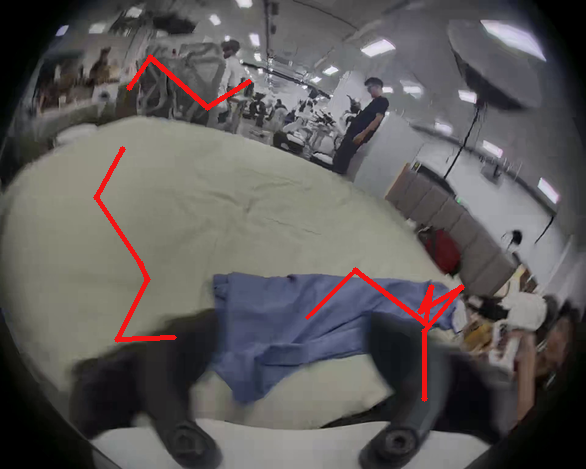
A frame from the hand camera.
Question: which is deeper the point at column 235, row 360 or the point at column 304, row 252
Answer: point at column 304, row 252

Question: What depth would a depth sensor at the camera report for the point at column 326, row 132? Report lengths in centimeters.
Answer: 333.2

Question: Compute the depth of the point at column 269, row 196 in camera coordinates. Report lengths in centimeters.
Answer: 44.6

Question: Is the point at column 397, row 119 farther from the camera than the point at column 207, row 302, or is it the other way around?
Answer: point at column 397, row 119

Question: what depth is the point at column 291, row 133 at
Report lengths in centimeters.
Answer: 352.0

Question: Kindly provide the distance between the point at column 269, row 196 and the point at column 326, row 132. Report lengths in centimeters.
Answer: 367.7

